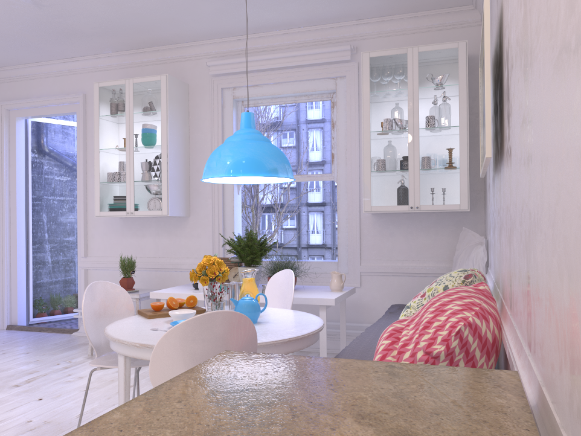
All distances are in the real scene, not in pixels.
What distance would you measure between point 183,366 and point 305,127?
11.7ft

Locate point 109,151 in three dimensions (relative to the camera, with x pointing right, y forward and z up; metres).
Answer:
(-1.74, 5.13, 0.64)

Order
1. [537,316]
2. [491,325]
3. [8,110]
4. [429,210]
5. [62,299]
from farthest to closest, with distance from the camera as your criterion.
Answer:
[62,299] > [8,110] > [429,210] > [491,325] > [537,316]

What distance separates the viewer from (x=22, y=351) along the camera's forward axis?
494 cm

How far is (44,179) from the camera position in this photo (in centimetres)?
636

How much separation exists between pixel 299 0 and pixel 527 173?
346cm

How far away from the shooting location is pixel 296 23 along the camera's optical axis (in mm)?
4776

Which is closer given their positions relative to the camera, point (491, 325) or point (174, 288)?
point (491, 325)

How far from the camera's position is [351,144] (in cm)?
479

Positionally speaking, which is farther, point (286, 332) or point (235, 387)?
point (286, 332)

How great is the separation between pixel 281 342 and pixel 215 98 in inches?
132

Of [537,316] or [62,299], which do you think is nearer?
[537,316]

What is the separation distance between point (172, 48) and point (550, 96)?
490 centimetres

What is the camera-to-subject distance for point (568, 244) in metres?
0.77

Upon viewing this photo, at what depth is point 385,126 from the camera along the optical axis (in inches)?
169

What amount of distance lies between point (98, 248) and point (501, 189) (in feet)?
14.7

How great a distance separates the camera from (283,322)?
9.29 ft

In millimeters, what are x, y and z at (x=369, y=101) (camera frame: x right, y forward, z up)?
(637, 4342, 940)

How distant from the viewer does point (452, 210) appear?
13.6 ft

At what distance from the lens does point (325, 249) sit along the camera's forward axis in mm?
8295

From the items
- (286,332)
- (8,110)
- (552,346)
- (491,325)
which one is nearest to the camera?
(552,346)

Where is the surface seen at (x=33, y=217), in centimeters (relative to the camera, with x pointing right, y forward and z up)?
(-301, 626, 0)

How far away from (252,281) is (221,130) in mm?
2547
